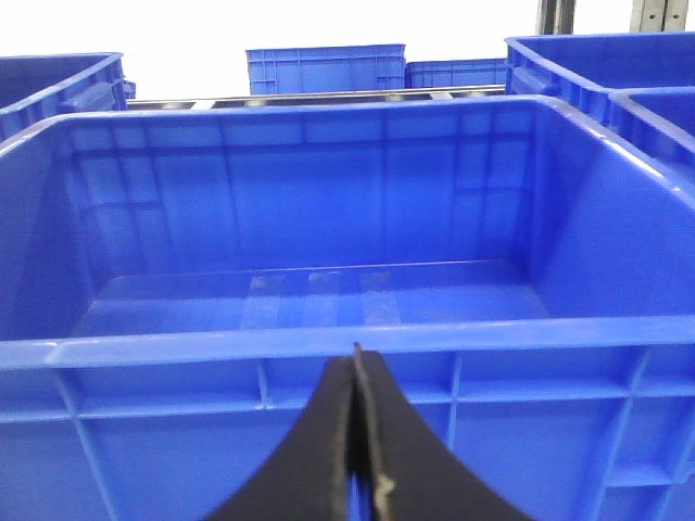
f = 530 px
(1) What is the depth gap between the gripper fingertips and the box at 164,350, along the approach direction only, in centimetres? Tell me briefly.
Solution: Looks like 5 cm.
